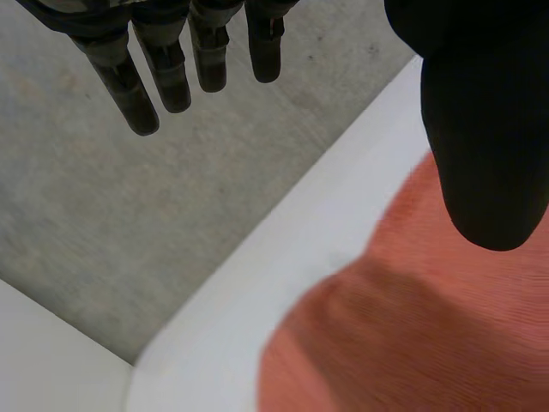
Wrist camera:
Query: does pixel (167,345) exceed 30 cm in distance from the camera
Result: Yes.
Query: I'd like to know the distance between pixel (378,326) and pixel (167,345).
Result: 43.2 cm.
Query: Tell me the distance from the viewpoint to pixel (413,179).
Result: 35.3 cm.
